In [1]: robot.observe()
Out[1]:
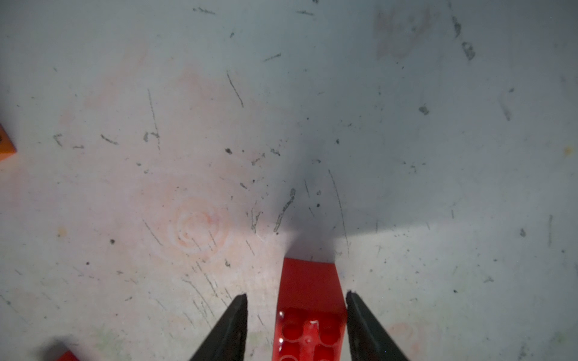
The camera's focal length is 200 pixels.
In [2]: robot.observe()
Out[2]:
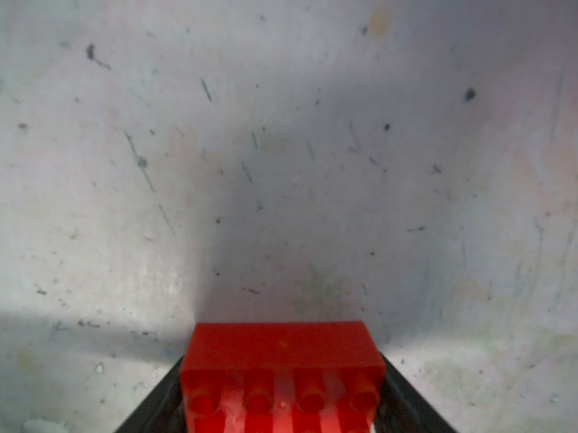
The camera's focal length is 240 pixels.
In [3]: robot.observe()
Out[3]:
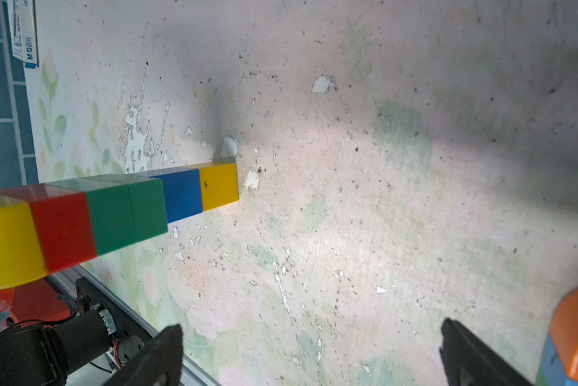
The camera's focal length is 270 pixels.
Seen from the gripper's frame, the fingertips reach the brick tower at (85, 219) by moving 11.0 centimeters left, 1.2 centimeters up and 4.8 centimeters forward.
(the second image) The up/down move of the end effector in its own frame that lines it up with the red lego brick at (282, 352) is 1.9 centimeters up.
